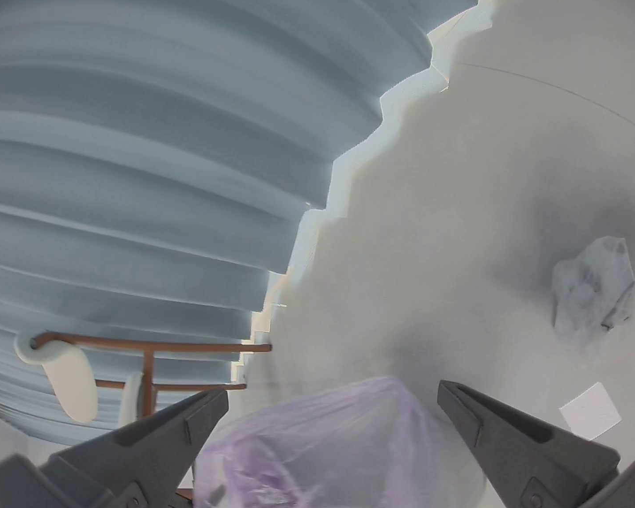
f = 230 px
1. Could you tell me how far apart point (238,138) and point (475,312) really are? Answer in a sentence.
The straight-line distance between point (238,138) and point (475,312) is 509 millimeters.
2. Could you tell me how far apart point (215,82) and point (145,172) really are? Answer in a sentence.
The straight-line distance between point (215,82) and point (145,172) is 235 millimeters.
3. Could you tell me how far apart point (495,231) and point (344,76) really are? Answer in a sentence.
The straight-line distance between point (495,231) and point (344,76) is 398 millimeters.
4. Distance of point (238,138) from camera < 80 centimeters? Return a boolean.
true
